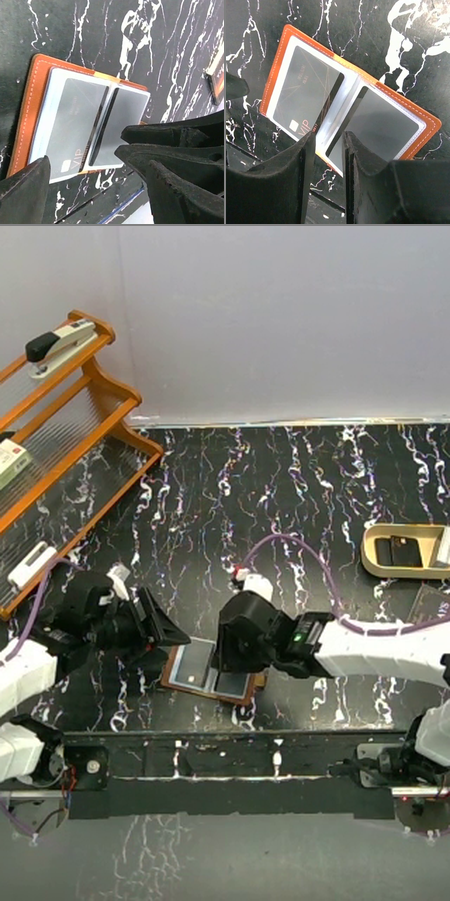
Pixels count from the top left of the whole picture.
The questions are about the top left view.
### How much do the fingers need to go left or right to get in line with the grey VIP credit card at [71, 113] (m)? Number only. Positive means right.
-0.020

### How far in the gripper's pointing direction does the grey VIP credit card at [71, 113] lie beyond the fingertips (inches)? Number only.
1.8

